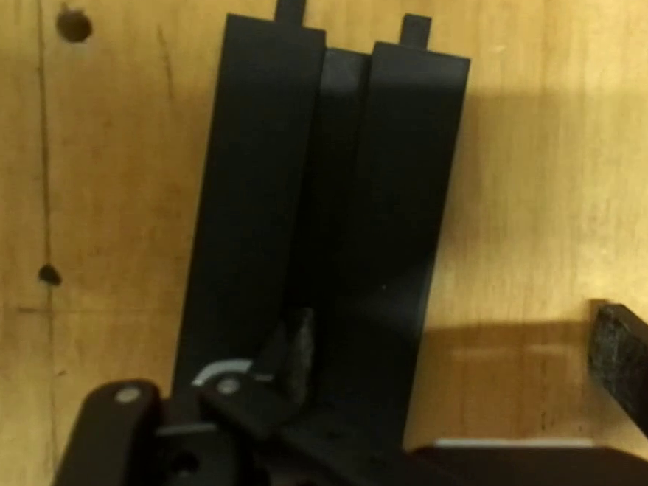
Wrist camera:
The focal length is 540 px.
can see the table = Yes.
